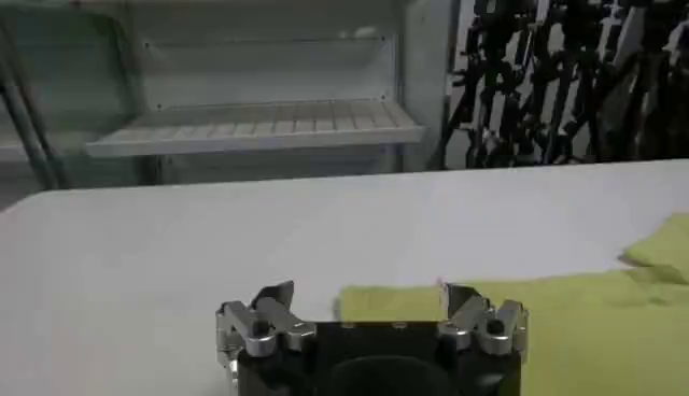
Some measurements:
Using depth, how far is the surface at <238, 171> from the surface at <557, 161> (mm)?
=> 1138
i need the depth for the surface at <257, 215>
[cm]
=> 43.7
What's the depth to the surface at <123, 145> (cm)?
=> 92.3
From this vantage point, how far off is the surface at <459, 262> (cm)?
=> 34.8
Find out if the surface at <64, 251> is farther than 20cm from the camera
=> Yes.
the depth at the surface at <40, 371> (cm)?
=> 24.4
